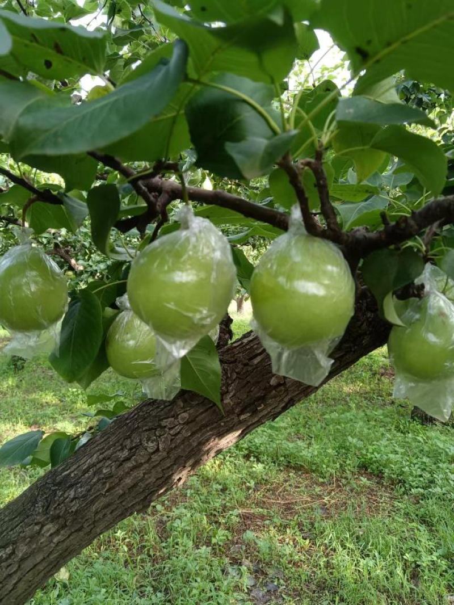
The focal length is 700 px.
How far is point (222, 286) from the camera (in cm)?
53.9
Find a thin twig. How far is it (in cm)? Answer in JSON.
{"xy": [323, 190], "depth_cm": 51.3}
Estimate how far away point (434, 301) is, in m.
0.662
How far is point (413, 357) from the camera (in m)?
0.638
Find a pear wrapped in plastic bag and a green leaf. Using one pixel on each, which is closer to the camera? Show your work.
Pear wrapped in plastic bag: pixel (301, 302), depth ≈ 51.1 cm
Green leaf: pixel (97, 114), depth ≈ 44.0 cm
Depths: 44.0 < 51.1
Closer: green leaf
